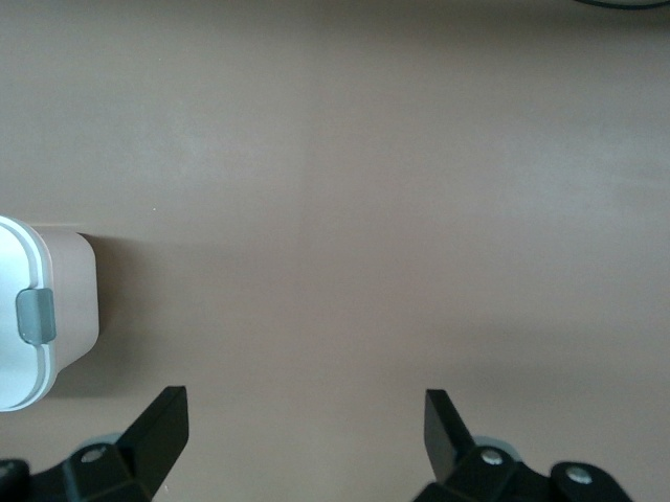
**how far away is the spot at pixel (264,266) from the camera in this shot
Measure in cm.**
Roughly 61.1 cm from the viewpoint.

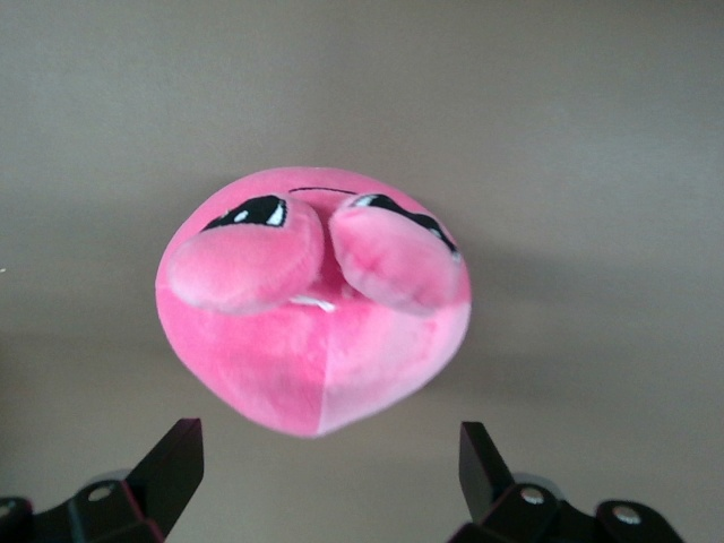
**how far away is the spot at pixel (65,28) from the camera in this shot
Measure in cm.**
Roughly 28.9 cm from the viewpoint.

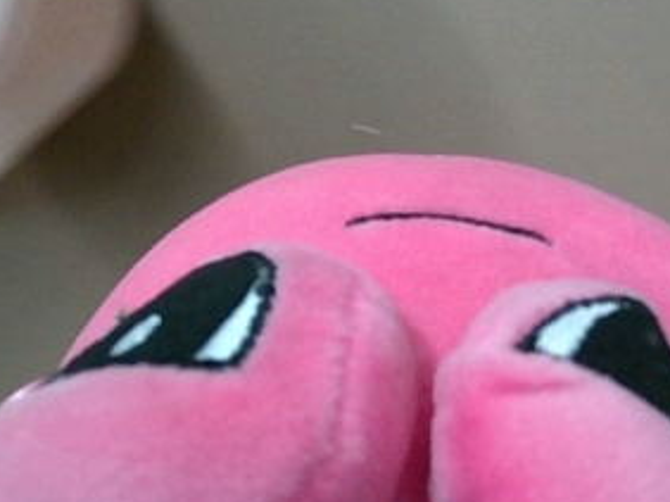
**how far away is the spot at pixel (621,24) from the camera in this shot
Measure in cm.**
Roughly 38.1 cm from the viewpoint.

